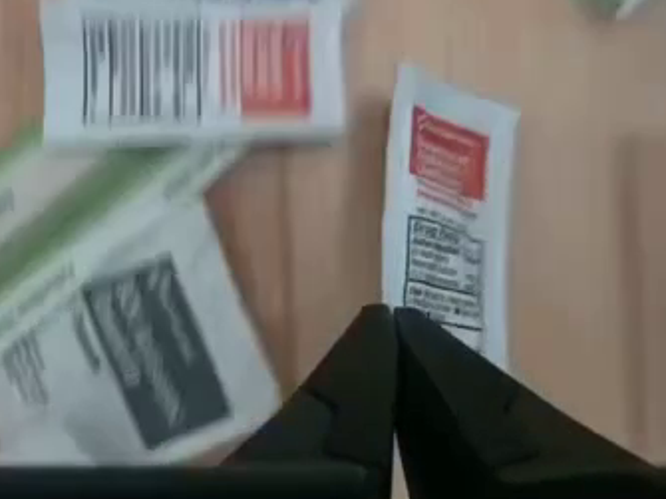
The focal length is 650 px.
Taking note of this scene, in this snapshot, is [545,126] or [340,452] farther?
[545,126]

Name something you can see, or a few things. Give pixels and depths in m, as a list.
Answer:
- red label (450, 154): 0.146 m
- red-labelled packet (434, 293): 0.145 m

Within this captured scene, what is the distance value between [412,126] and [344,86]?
18 mm

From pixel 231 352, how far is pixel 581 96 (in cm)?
9.9

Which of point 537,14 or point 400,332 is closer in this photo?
point 400,332

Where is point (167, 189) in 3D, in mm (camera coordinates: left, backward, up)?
(35, -137, 13)

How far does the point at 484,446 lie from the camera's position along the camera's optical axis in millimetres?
63

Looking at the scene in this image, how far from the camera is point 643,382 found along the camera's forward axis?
0.501ft

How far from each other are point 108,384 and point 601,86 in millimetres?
130

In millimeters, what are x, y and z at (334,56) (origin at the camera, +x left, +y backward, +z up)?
(0, -142, 43)

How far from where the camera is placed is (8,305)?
0.133m

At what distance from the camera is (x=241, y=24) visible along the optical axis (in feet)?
0.456

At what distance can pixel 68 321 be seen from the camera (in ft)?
0.442

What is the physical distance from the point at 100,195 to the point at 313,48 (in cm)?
5.6

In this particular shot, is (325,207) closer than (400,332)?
No

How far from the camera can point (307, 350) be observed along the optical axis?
143 millimetres

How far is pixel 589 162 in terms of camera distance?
15.1cm

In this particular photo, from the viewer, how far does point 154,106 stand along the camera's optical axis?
137mm
